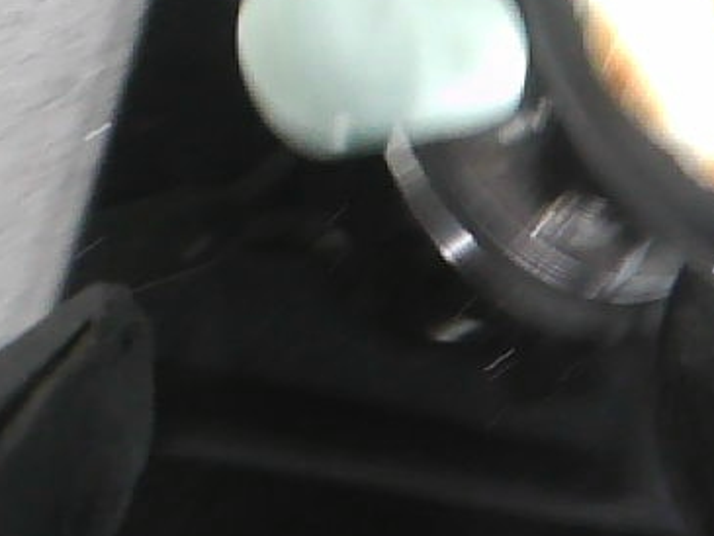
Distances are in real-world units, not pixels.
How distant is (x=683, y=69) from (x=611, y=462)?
0.13 metres

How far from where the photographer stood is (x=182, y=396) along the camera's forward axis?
25.2 cm

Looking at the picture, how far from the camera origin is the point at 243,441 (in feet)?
0.84

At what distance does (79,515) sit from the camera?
0.317 feet

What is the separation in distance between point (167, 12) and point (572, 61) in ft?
0.37

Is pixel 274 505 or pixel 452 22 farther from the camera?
pixel 274 505

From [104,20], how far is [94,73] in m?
0.02

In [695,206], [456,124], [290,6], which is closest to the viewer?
[290,6]

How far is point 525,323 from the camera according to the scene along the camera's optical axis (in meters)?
0.30

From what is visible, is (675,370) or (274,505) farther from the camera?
(274,505)

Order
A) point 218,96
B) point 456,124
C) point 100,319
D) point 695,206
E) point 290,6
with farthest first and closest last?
point 218,96 > point 695,206 > point 456,124 > point 290,6 > point 100,319

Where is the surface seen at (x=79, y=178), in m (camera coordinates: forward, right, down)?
(0.251, -0.071, -0.023)

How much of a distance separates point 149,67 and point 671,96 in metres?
0.14

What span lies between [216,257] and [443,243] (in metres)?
0.07

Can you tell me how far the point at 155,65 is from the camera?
0.26 m

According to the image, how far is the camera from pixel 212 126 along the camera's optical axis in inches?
10.46

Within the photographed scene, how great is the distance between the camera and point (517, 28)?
19.3 centimetres

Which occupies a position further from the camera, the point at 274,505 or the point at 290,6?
the point at 274,505

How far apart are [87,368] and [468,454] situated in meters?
0.20

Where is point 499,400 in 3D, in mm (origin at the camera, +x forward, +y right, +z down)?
(290, 43, 39)

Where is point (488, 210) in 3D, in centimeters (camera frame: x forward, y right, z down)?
(28.6, 3.9, -1.7)

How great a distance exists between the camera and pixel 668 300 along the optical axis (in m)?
0.12

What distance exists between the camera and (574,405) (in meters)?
0.30
